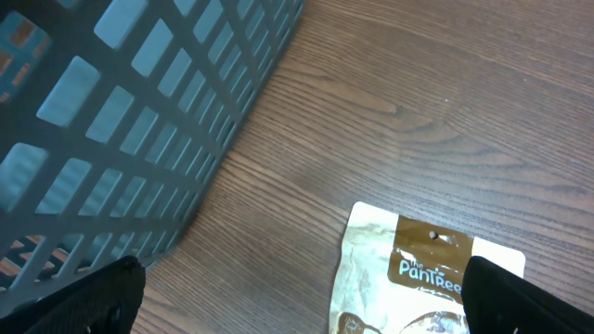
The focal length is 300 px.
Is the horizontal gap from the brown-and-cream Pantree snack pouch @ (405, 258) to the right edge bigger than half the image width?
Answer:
no
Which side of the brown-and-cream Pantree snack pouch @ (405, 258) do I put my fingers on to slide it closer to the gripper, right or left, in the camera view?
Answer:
right
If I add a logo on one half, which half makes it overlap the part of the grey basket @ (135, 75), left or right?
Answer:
left
